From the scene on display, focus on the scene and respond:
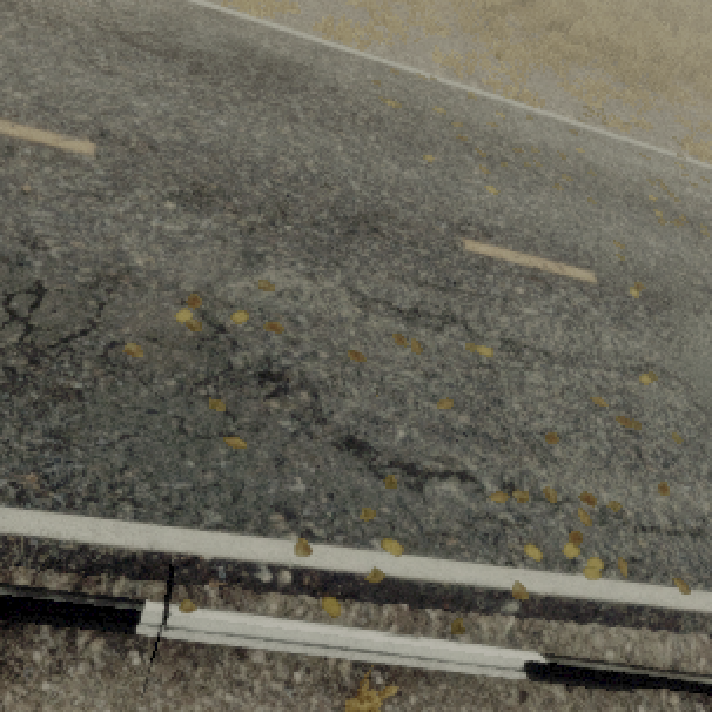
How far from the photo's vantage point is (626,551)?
18.6 ft

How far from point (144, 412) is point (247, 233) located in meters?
2.18

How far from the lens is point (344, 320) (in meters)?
6.34

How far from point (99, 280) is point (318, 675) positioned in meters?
3.31

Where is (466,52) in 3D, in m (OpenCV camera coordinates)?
(1.60, -4.24, 11.68)

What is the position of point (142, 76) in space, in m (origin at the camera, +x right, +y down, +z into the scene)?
(-2.08, -2.64, 7.87)

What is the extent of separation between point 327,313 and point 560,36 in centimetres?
824

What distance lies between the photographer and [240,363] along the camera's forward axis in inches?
224

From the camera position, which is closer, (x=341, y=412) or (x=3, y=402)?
(x=3, y=402)

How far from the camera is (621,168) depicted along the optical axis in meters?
10.3

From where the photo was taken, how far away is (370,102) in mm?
9162

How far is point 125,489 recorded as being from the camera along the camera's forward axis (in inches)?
185

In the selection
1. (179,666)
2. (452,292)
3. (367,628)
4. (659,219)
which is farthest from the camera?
(659,219)

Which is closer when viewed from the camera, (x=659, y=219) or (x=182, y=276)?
(x=182, y=276)

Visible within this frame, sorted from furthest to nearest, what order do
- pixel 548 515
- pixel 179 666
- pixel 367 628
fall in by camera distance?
pixel 548 515 > pixel 367 628 > pixel 179 666

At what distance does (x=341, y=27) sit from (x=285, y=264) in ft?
16.4

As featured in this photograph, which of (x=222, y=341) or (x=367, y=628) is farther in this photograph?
(x=222, y=341)

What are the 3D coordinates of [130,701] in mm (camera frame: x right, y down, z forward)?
(-1260, 1935, 3952)

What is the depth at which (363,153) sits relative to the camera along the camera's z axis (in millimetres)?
8242

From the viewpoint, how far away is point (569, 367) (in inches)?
271

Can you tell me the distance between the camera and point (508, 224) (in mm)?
8228

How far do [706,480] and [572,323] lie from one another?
192 centimetres

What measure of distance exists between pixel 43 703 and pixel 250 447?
2.07 meters
